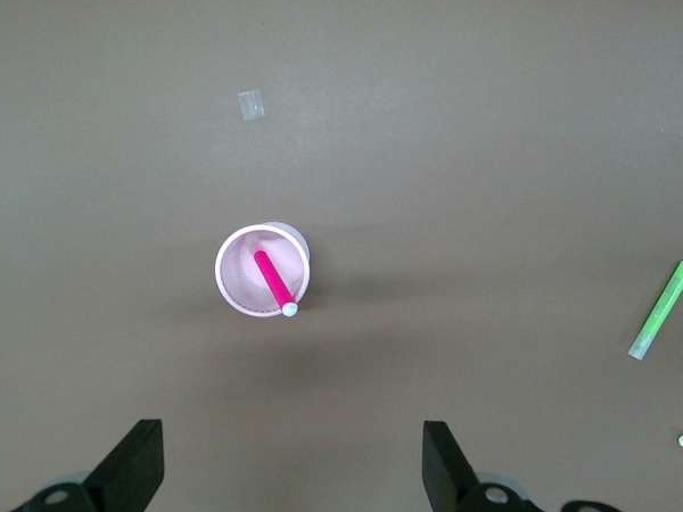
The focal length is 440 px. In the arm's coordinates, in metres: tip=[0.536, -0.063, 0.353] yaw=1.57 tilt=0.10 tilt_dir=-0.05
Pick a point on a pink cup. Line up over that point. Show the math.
Pink cup: pixel (261, 271)
Where the gripper would land: (315, 261)
Gap right in the picture ≈ -0.055 m
Gap up in the picture ≈ 0.000 m
Picture right, in the arm's axes = (cos(yaw), sin(yaw)) = (cos(1.57), sin(1.57)) = (0.001, 1.000)
Picture up, in the arm's axes = (-sin(yaw), cos(yaw)) = (-1.000, 0.001)
Move = gap right * picture right + gap up * picture up = -0.055 * (0.001, 1.000) + 0.000 * (-1.000, 0.001) = (0.000, -0.055) m
New position = tip + move = (0.536, -0.063) + (0.000, -0.055) = (0.536, -0.118) m
Length of the move = sqrt(0.000^2 + (-0.055)^2) = 0.055 m
Already lined up (within 0.02 m)? 0.055 >= 0.02, so no
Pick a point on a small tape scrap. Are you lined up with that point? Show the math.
Small tape scrap: pixel (251, 105)
Where the gripper would land: (315, 261)
Gap right in the picture ≈ -0.067 m
Gap up in the picture ≈ 0.177 m
Picture right, in the arm's axes = (cos(yaw), sin(yaw)) = (cos(1.57), sin(1.57)) = (0.001, 1.000)
Picture up, in the arm's axes = (-sin(yaw), cos(yaw)) = (-1.000, 0.001)
Move = gap right * picture right + gap up * picture up = -0.067 * (0.001, 1.000) + 0.177 * (-1.000, 0.001) = (-0.177, -0.067) m
New position = tip + move = (0.536, -0.063) + (-0.177, -0.067) = (0.359, -0.130) m
Length of the move = sqrt((-0.177)^2 + (-0.067)^2) = 0.189 m
Lined up (within 0.02 m)? 0.189 >= 0.02, so no
